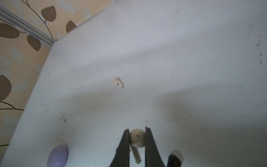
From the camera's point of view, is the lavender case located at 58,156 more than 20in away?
No
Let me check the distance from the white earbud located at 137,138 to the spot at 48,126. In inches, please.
Around 14.1in.
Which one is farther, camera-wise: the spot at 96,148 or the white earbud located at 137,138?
It would be the spot at 96,148.
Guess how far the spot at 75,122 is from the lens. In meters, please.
I'd estimate 0.246m.
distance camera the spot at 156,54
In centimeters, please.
I'd say 20.8cm.
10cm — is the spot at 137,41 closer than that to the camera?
No
